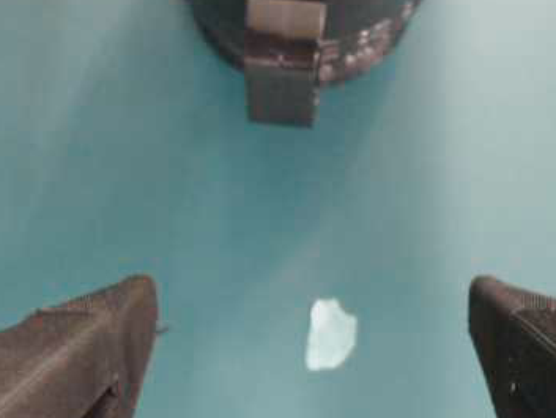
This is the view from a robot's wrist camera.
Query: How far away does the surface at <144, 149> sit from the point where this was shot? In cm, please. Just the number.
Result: 26.3
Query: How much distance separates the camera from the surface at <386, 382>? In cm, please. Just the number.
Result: 24.5
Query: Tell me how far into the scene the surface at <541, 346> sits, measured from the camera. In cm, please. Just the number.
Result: 13.0
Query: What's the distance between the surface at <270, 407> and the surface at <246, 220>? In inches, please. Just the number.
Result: 1.9
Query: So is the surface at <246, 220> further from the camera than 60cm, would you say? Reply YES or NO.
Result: NO
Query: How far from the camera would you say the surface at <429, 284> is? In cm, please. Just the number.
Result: 25.2
